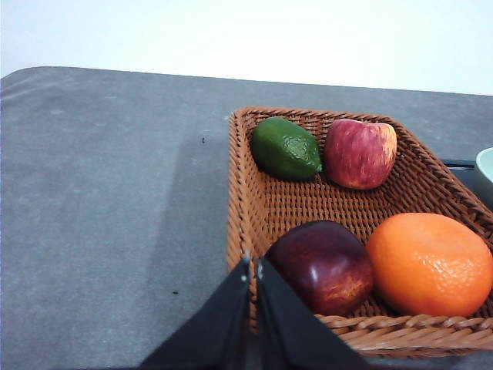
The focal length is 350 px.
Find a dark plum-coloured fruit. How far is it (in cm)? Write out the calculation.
Location: (325, 264)
Edge pixels: (294, 228), (360, 305)
Size in the image = sqrt((360 - 294)^2 + (305 - 228)^2) = 101 px
Real size ≈ 5.8 cm
Depth = focal length * real size / size in the image = 350 * 5.8 / 101 = 20.1 cm
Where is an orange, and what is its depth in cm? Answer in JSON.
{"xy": [431, 264], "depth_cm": 20.6}
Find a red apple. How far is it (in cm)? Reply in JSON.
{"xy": [360, 153], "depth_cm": 33.0}
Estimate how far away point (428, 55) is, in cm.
70.5
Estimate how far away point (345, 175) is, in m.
0.34
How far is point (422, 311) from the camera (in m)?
0.21
